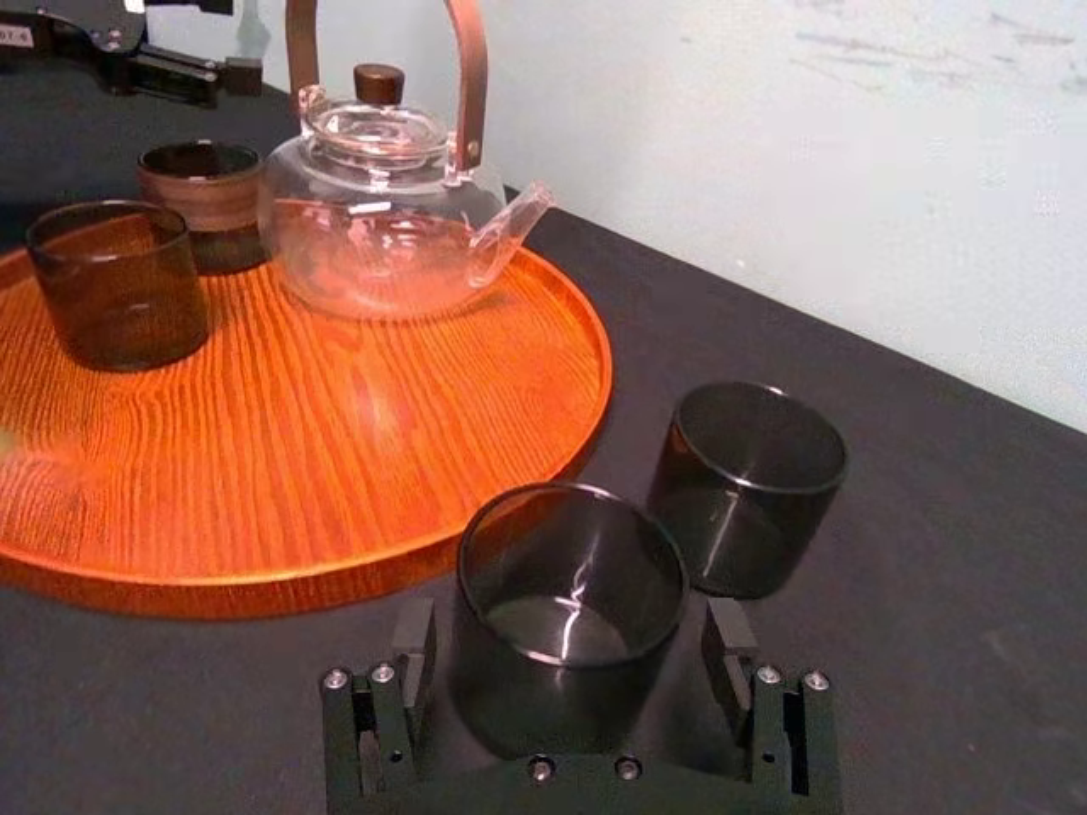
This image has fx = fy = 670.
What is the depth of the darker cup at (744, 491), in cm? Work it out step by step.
Actual span ≈ 5.9 cm
Edges: (663, 451), (815, 527)
Span in pixels = √((815 - 663)² + (527 - 451)²) = 170 px
Depth = focal length × actual span / span in pixels = 670 × 5.9 / 170 = 23.3 cm
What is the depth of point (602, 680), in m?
0.167
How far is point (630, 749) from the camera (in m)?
0.205
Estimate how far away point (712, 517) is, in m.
0.235
